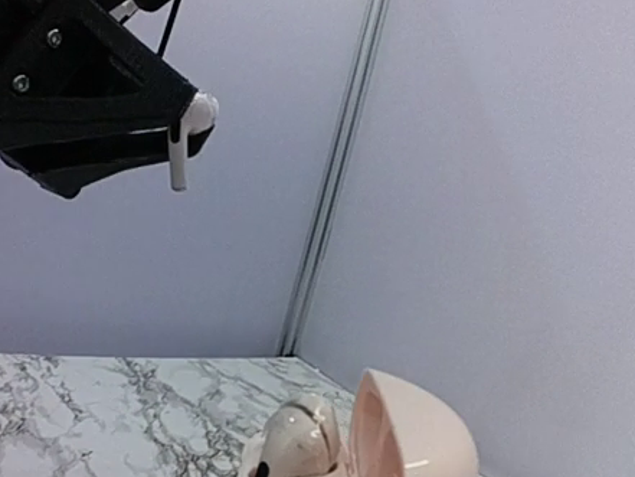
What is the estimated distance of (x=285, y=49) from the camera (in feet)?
2.827

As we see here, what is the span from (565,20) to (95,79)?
0.730m

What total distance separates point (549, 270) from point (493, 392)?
194mm

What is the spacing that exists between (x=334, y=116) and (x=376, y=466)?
36.89 inches

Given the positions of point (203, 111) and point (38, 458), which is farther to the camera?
point (38, 458)

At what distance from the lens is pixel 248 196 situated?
0.879 meters

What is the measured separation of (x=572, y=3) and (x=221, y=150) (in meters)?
0.629

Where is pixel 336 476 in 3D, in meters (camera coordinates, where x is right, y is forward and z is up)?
(0.004, 0.079, -0.041)

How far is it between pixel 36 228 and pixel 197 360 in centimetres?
33.7

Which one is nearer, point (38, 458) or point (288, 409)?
point (288, 409)

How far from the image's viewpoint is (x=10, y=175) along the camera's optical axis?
60.6 centimetres

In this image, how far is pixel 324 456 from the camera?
82 millimetres

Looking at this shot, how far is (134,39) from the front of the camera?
0.155m

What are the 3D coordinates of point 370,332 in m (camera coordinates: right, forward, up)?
(0.095, 0.862, -0.164)

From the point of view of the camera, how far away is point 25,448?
40.2 cm

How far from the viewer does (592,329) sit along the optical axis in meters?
0.583

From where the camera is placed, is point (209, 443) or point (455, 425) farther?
point (209, 443)

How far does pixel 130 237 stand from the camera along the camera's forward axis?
75.0 centimetres

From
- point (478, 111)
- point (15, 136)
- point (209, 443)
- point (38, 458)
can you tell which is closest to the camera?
point (15, 136)

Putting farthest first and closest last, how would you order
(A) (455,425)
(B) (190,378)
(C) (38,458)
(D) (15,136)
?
(B) (190,378) → (C) (38,458) → (D) (15,136) → (A) (455,425)

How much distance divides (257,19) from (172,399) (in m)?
0.635

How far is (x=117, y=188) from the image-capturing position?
718mm

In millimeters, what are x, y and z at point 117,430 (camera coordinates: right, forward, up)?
(-227, 503, -216)
